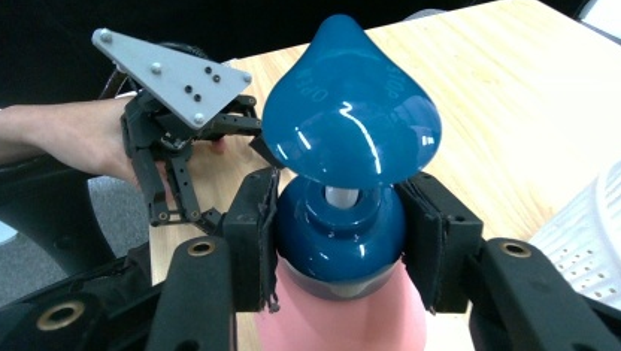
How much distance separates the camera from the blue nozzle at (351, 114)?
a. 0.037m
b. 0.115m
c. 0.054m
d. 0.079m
c
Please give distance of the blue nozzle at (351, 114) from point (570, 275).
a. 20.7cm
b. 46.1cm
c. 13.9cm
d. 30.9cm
a
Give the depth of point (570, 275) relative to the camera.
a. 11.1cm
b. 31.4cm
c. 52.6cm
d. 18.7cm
d
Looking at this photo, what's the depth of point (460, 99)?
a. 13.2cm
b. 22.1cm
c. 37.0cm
c
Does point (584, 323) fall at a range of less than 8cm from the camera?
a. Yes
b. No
a
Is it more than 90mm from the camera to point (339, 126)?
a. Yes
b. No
b
